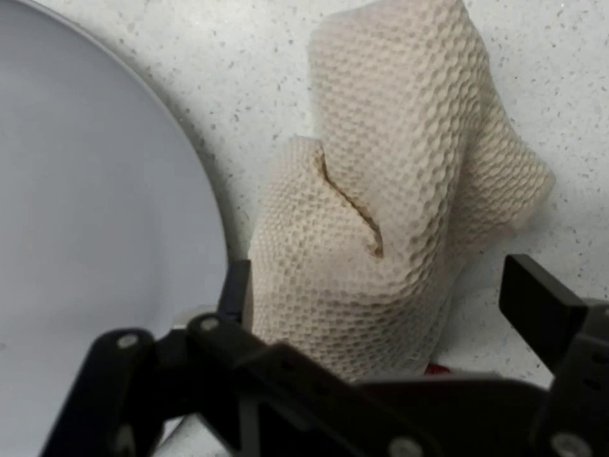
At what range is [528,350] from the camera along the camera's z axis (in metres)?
0.276

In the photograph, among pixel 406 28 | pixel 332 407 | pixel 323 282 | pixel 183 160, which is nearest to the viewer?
pixel 332 407

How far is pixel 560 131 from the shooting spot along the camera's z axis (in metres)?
0.257

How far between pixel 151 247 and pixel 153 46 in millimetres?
98

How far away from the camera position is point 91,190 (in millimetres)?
224

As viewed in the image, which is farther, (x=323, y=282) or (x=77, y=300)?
(x=77, y=300)

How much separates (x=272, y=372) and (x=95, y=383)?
3.6 centimetres

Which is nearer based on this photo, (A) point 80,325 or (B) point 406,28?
(B) point 406,28

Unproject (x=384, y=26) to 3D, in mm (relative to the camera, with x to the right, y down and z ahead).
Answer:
(31, -78, 181)

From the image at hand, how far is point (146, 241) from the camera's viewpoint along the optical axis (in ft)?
0.762

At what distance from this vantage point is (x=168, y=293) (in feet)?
0.782

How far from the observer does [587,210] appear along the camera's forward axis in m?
0.269

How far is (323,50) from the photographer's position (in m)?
0.198

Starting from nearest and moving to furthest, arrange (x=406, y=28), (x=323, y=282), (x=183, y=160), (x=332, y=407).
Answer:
(x=332, y=407)
(x=406, y=28)
(x=323, y=282)
(x=183, y=160)

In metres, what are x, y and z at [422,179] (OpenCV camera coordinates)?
(0.044, -0.018, 0.175)

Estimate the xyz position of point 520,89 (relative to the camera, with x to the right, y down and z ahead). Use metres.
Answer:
(0.114, -0.073, 0.250)

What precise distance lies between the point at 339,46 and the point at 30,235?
0.172m

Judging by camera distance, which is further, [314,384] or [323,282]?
[323,282]

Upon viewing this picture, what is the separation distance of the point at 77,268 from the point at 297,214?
0.381 ft

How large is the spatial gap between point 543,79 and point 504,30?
1.33 inches

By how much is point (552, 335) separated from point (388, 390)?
0.065 metres

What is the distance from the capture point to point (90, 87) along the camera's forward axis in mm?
213

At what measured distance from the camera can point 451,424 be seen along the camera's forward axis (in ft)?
0.284
